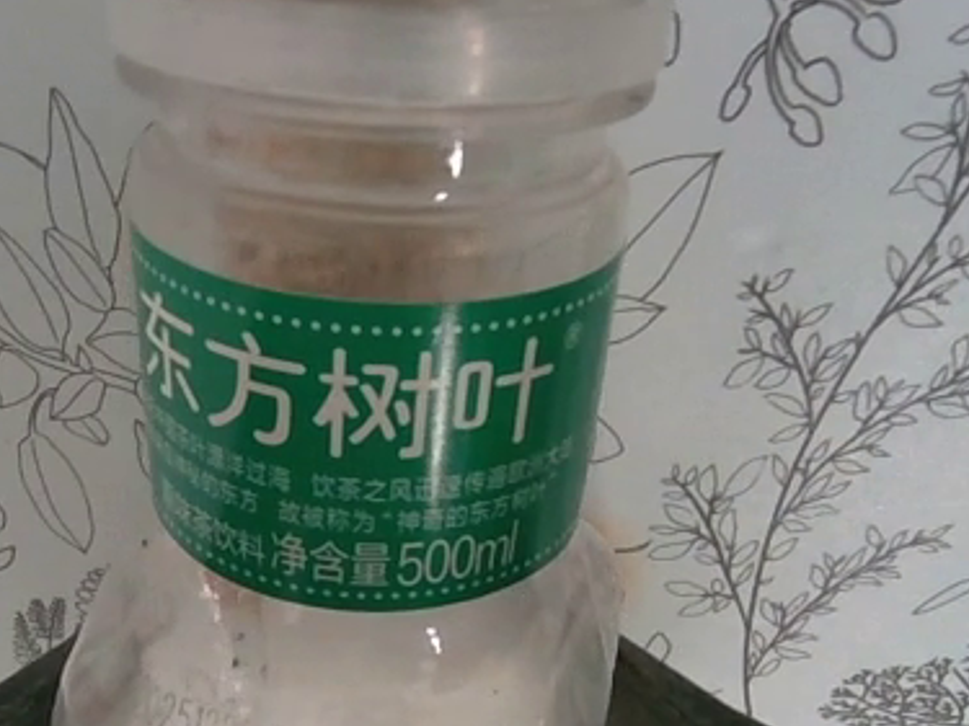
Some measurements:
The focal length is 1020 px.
From the end effector fingertips to the white-and-green label at pixel (363, 456) it is 2.7in.
Straight-line range from the fingertips to the slim bottle: 2.2in.
